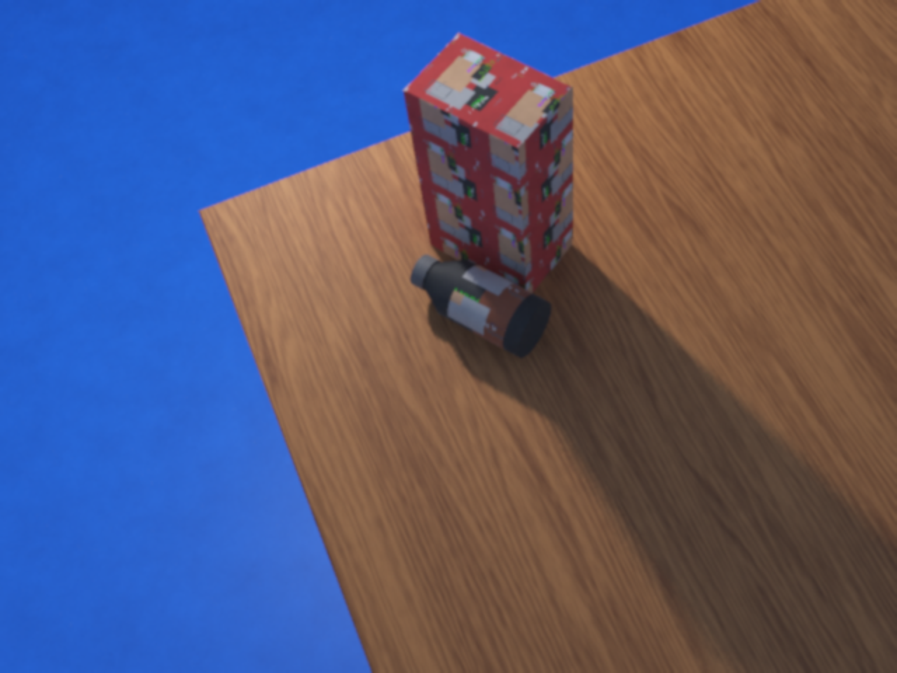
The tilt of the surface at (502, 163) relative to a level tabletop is 90°.
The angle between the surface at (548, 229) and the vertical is 0°.
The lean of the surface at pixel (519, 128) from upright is 90°.
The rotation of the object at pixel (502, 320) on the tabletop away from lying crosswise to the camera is 35°.
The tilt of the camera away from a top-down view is 31°.
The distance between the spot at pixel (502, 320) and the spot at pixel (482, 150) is 15.2 cm.
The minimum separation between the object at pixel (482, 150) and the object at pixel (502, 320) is 0.9 cm.
